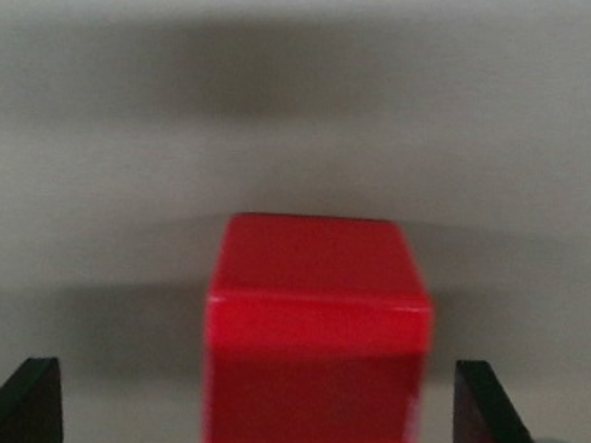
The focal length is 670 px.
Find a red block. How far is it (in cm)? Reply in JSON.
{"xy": [317, 318], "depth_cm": 14.8}
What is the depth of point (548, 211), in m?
0.193
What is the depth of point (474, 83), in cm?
18.5
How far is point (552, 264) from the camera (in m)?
0.197
